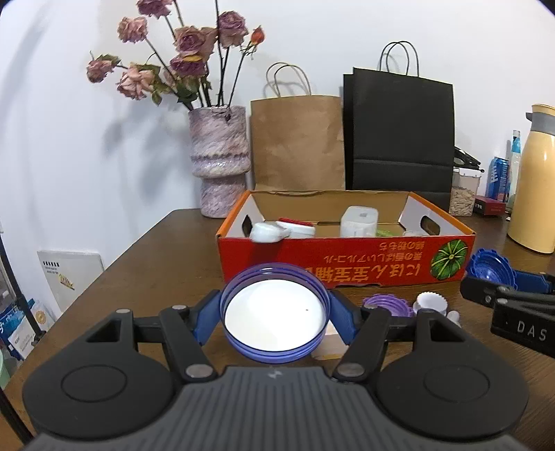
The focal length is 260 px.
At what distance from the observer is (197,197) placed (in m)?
0.662

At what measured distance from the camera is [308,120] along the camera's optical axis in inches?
20.58

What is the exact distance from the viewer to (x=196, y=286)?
317 mm

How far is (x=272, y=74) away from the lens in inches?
21.18

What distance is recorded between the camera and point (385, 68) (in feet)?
1.694

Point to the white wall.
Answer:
(69,104)

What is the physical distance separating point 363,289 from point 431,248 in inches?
3.85

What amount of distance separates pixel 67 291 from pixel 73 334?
0.895 metres

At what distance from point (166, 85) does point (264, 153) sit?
0.875ft

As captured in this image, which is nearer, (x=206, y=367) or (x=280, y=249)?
(x=206, y=367)

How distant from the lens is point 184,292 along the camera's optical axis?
302mm

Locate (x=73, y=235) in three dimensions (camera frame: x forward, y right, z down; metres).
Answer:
(0.723, -0.735, 0.013)

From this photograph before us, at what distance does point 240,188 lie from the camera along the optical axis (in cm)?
56.5

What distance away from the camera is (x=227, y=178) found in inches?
20.96

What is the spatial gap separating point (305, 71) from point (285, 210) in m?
0.349

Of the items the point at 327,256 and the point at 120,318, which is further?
the point at 327,256

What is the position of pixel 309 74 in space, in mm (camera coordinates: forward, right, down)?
(536, 80, -378)
